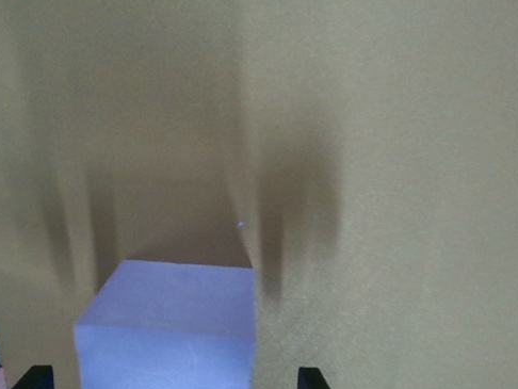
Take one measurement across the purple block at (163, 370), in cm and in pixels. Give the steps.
Physical size ≈ 5.7 cm
Endpoints: (79, 366), (250, 376)
Size in pixels = √((250 − 79)² + (376 − 366)²) = 171 px
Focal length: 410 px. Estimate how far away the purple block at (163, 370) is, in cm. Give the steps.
Depth = focal length × physical size ÷ size in pixels = 410 × 5.7 ÷ 171 = 13.7 cm
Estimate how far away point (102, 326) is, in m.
0.13
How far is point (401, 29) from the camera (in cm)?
14.8
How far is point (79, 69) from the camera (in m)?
0.17
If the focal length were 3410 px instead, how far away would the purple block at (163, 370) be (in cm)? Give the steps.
Depth = focal length × physical size ÷ size in pixels = 3410 × 5.7 ÷ 171 = 113.7 cm
